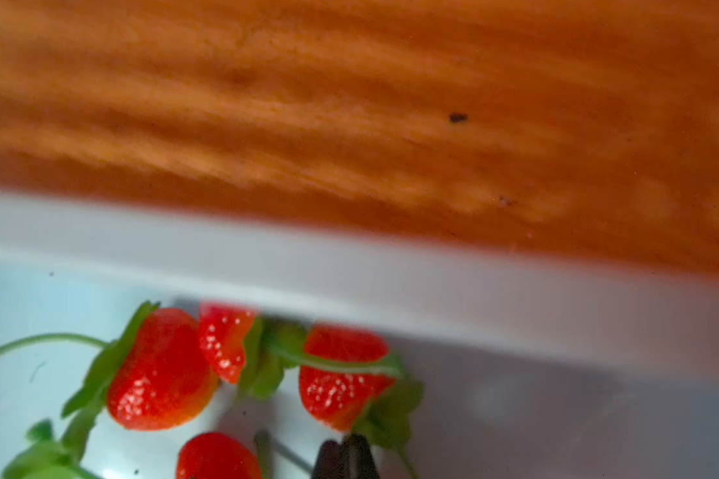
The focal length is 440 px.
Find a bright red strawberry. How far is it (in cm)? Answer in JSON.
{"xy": [162, 387], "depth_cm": 10.2}
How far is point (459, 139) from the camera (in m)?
0.110
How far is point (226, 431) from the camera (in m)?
0.115
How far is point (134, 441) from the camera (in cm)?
12.0
